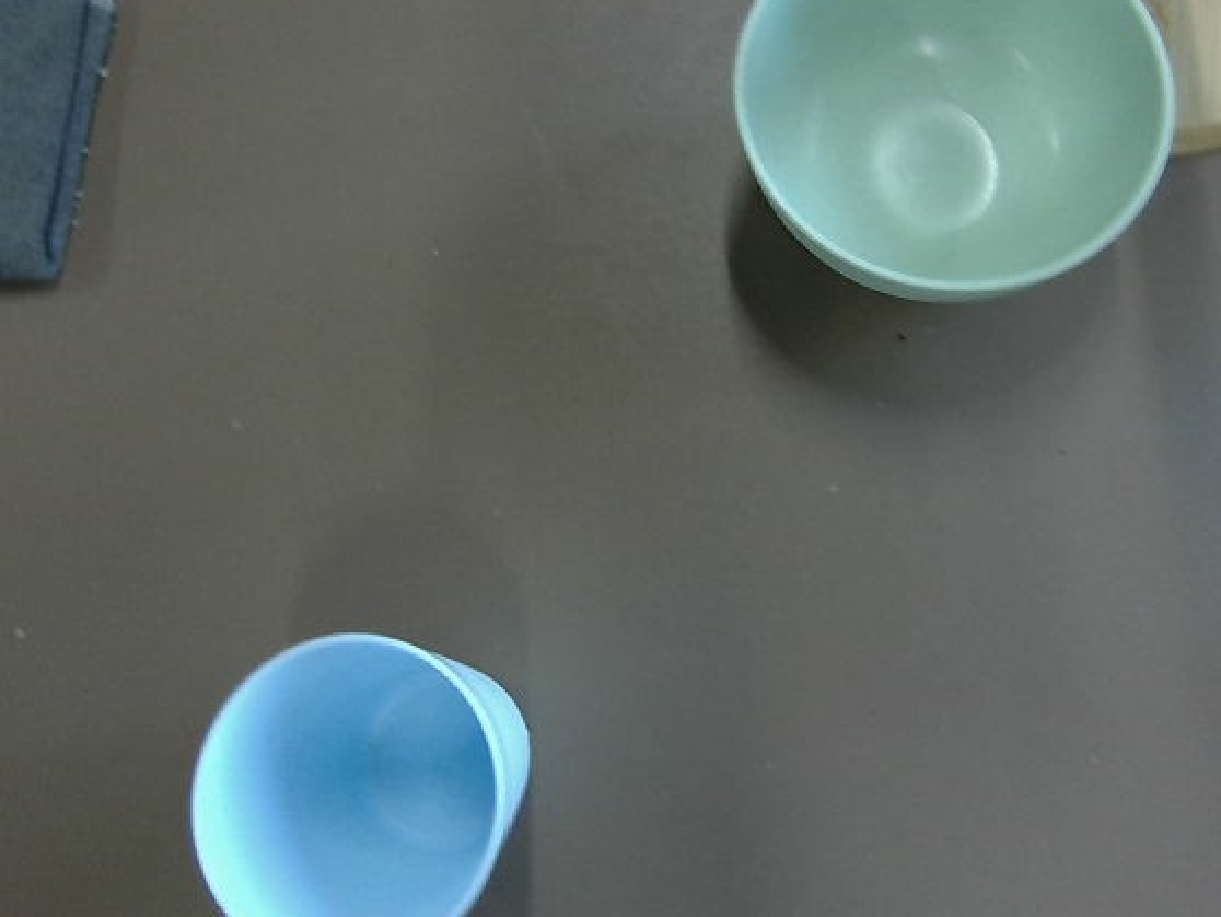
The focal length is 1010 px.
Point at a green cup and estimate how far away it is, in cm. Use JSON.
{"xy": [955, 112], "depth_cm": 36.1}
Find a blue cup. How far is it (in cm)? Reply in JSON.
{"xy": [362, 769], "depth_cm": 32.3}
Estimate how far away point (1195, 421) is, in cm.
34.1
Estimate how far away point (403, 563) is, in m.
0.340
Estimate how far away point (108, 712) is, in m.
0.332
